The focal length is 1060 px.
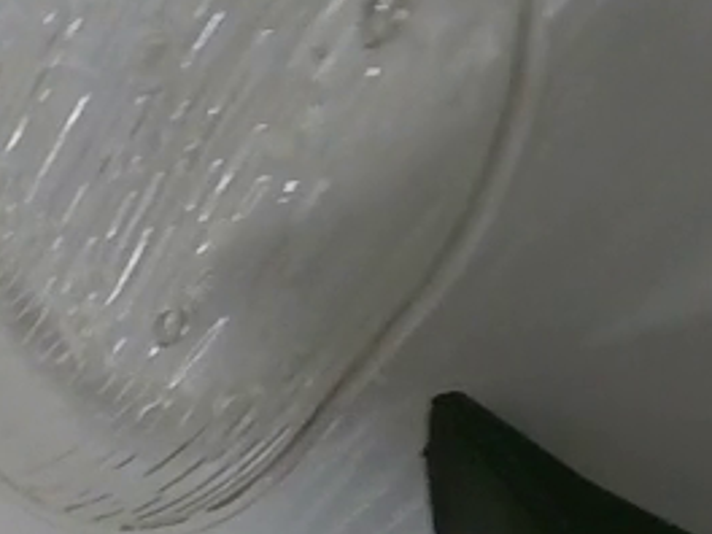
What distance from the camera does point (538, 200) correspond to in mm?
146

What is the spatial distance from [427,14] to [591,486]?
74 mm

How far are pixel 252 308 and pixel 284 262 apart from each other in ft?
0.03

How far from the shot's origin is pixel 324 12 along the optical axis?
0.531 feet

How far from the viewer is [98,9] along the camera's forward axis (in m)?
0.19

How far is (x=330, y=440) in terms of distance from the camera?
6.55 inches

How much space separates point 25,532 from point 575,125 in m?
0.14

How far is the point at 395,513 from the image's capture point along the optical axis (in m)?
0.16

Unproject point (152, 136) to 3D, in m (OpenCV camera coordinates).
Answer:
(-0.035, -0.023, 0.182)

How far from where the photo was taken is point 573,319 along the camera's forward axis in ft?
0.48

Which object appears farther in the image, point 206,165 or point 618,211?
point 206,165

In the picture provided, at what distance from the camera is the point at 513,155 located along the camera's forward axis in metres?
0.15

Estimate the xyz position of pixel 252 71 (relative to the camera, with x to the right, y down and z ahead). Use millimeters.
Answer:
(-17, -31, 170)

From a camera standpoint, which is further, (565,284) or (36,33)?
(36,33)

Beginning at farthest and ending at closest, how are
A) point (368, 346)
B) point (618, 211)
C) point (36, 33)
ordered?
point (36, 33)
point (368, 346)
point (618, 211)

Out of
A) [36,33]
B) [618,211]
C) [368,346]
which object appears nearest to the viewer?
[618,211]

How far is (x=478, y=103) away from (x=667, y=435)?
0.166ft

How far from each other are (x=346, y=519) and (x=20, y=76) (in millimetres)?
104

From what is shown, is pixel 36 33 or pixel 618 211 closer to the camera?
pixel 618 211

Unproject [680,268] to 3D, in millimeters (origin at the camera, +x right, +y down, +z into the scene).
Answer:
(40, 0, 138)

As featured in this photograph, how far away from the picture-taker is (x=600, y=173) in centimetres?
14.2

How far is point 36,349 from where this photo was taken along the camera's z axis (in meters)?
0.20

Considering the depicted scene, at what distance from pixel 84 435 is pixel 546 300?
9.4 cm
